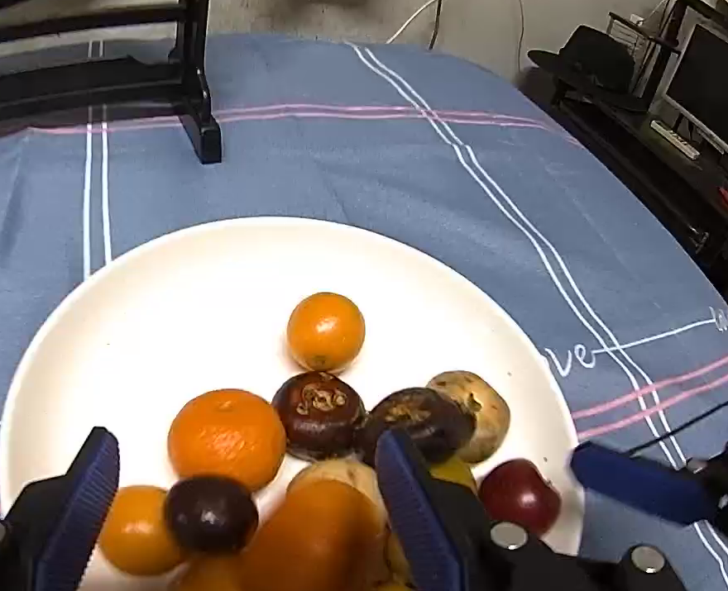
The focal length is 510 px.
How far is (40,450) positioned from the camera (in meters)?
0.165

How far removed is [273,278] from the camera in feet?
0.895

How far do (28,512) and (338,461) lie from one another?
12.3 cm

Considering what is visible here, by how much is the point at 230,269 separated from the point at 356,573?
17.3cm

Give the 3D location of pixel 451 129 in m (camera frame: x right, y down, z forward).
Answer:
(0.089, -0.158, 0.471)

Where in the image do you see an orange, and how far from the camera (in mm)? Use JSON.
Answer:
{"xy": [313, 549], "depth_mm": 138}

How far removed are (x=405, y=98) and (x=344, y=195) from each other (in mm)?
192

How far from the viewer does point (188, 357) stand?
9.25 inches

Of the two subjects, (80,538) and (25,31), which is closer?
(80,538)

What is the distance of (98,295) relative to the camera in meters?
0.215

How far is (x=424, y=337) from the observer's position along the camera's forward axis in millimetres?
278

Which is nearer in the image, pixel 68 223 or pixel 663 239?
pixel 68 223

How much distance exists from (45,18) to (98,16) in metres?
0.043

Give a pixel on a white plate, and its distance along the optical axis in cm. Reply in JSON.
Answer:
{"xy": [164, 276], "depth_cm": 24.3}

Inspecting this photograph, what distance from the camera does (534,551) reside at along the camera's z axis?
0.076 meters

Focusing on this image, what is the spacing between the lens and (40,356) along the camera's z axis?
0.182 m

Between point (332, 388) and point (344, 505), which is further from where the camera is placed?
point (332, 388)

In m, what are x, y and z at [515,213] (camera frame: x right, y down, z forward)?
(0.125, -0.065, 0.398)

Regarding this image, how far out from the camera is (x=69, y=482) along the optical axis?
0.081m
